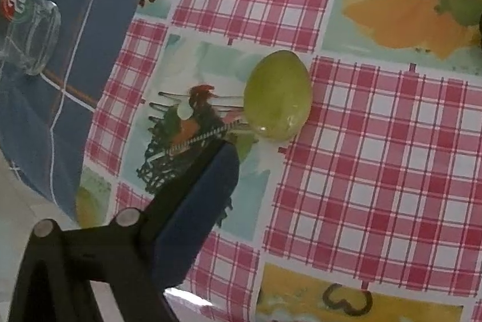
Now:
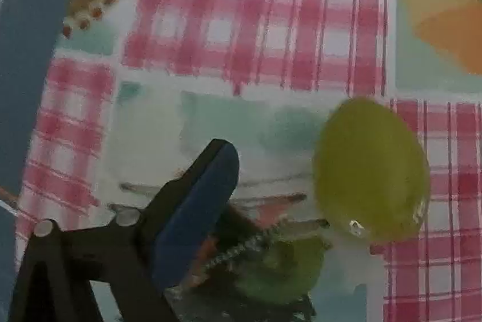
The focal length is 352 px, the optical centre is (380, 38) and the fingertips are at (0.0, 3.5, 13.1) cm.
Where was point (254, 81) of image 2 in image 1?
[240, 38]
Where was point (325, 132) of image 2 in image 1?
[254, 70]
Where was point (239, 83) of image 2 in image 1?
[232, 38]
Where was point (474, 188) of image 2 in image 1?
[359, 127]
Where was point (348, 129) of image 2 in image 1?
[262, 69]
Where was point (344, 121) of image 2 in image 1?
[263, 64]
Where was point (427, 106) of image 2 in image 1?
[339, 63]
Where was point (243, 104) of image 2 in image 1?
[231, 51]
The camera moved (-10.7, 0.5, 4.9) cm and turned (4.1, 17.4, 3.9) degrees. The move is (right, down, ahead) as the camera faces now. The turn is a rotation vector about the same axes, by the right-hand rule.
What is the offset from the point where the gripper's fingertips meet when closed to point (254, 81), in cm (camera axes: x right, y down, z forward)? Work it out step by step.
Match in image 1: (240, 38)
Lens distortion: small
With the camera's turn undone = (240, 38) rotated by (-4.1, -17.4, -3.9) degrees = (95, 82)
Parallax in x = 95 - 254 = -159 px
Pixels from centre = 95 - 380 = -285 px
Depth = (focal length · move right - pixels from centre · move ahead) / parallax = (352 · (-10.7) - (-285) · 4.9) / (-159) = (-3766.4 - (-1396.5)) / (-159) = -2369.9 / (-159) = 14.9 cm
Right of the camera ≈ -5.6 cm
Down from the camera ≈ 1.9 cm
Offset = (right, down, depth) - fingertips = (-5.6, 1.9, 14.9) - (0.0, 3.5, 13.1) = (-5.6, -1.6, 1.8) cm
Between the fingers? no
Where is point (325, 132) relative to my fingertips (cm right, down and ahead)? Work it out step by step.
Match in image 1: (254, 70)
Lens distortion: small
With the camera's turn undone = (254, 70) rotated by (-4.1, -17.4, -3.9) degrees = (116, 118)
Parallax in x = 116 - 325 = -209 px
Pixels from centre = 116 - 380 = -264 px
Depth = (focal length · move right - pixels from centre · move ahead) / parallax = (352 · (-10.7) - (-264) · 4.9) / (-209) = (-3766.4 - (-1293.6)) / (-209) = -2472.8 / (-209) = 11.8 cm
Right of the camera ≈ -2.0 cm
Down from the camera ≈ 3.3 cm
Offset = (right, down, depth) - fingertips = (-2.0, 3.3, 11.8) - (0.0, 3.5, 13.1) = (-2.0, -0.2, -1.3) cm
Between the fingers? yes
